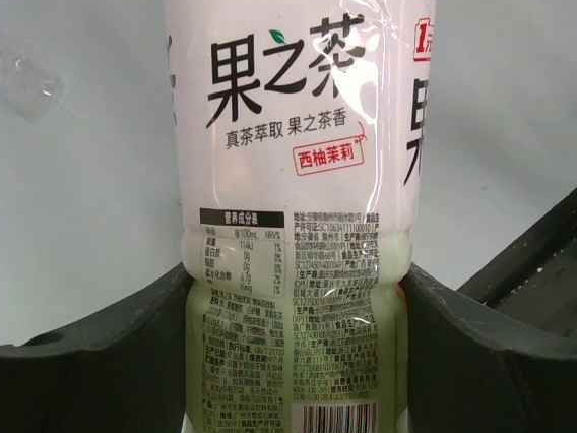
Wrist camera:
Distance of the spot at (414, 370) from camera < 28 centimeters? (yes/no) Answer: Yes
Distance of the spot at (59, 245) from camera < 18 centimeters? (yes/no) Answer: No
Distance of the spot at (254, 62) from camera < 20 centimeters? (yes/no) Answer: Yes
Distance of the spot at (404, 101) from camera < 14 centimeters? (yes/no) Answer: Yes
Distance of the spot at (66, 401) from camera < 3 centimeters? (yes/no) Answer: No
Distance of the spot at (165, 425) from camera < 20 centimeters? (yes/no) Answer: Yes
